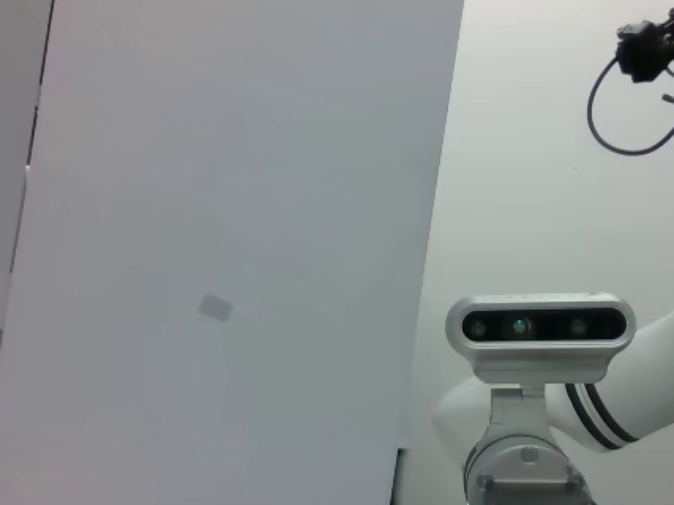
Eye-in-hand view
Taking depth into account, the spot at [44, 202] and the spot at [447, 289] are 0.92 m apart.
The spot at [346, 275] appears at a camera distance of 0.95 m.
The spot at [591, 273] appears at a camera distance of 1.70 m.
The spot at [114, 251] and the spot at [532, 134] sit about 0.99 m from each other.
